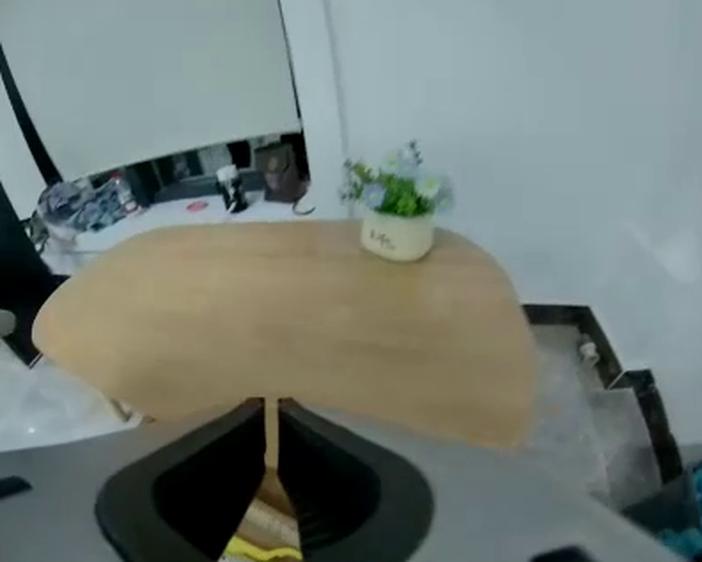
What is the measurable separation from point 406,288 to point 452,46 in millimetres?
529

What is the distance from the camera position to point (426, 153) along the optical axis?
633 mm

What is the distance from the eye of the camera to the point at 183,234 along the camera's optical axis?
60.9cm

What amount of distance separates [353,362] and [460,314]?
16.3 centimetres

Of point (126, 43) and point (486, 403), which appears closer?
point (486, 403)

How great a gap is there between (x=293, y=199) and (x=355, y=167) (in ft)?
1.654

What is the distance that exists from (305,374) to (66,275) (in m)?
1.978

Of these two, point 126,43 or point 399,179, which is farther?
point 126,43

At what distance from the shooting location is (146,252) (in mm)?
547

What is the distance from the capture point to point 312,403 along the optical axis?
0.276 m

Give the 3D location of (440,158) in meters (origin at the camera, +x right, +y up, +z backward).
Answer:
(0.229, 0.292, -0.637)

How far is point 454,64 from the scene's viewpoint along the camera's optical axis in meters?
0.499

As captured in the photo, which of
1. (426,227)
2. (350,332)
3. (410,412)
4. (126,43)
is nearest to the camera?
(410,412)

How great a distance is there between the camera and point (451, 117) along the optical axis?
575 mm

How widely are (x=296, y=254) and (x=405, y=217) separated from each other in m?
0.209

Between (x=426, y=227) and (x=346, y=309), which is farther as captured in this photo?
(x=426, y=227)

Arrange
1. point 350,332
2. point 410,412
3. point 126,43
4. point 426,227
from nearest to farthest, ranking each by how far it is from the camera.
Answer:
point 410,412 < point 350,332 < point 426,227 < point 126,43

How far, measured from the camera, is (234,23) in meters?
0.529

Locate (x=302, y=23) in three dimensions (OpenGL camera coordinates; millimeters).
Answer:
(-68, 572, -451)

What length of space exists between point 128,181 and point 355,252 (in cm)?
114.5

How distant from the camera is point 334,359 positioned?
32.3 cm

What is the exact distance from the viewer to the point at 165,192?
1.065 meters

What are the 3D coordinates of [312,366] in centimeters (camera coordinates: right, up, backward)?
(-4.2, -10.2, -31.3)
